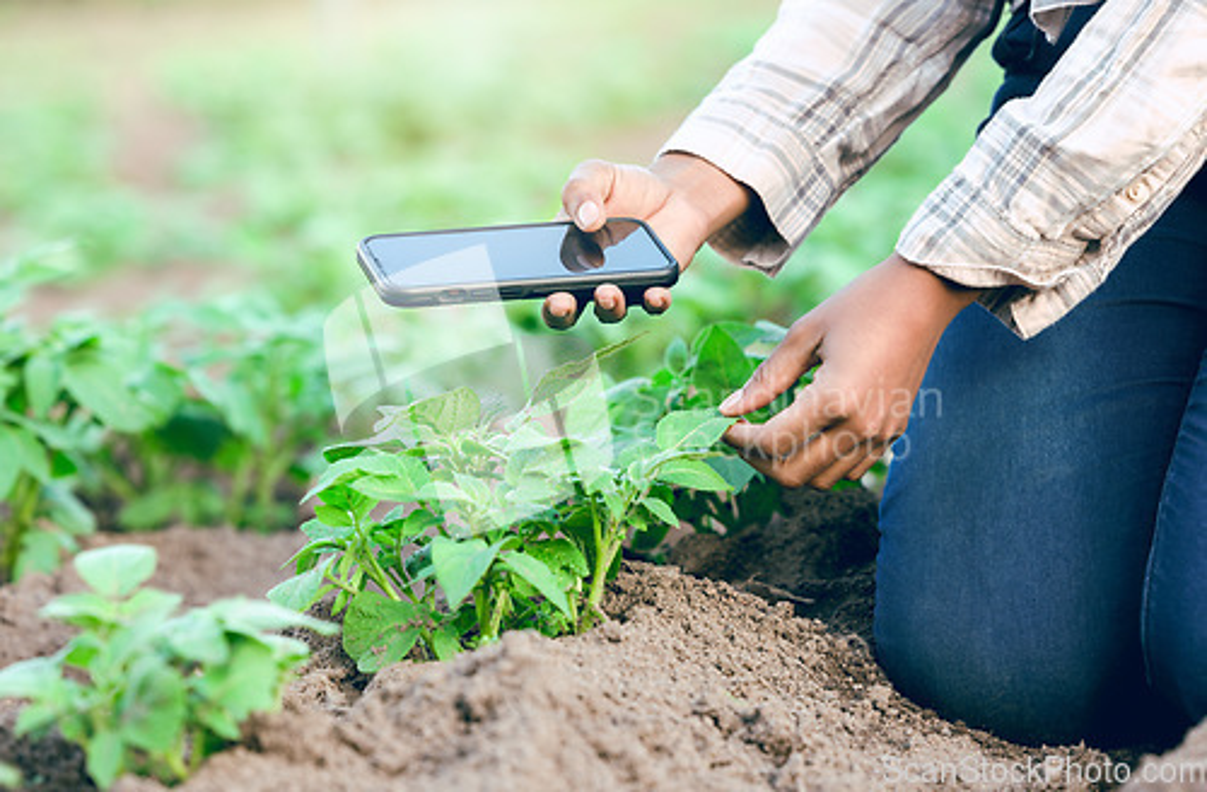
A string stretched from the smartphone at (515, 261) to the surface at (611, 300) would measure 50 millimetres.
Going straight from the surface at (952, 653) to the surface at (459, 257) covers 295 millimetres.
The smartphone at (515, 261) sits 837 millimetres from the camera.
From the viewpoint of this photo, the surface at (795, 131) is 920 millimetres away.
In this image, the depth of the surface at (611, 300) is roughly 825 millimetres.
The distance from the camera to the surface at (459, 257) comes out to 835 millimetres.
